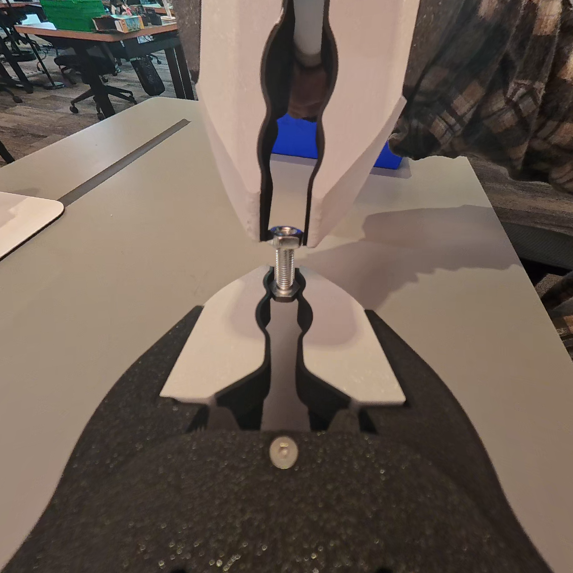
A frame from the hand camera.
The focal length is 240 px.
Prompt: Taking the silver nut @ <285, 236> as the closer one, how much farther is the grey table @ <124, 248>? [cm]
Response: by 18.9 centimetres

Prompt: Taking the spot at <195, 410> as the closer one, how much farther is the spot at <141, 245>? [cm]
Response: by 22.1 centimetres

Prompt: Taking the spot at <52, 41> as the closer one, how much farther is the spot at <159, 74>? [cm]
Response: by 204.7 centimetres

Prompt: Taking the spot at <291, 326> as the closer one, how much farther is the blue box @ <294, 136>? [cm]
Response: by 19.1 centimetres

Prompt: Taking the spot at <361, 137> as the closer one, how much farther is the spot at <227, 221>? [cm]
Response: by 24.0 centimetres

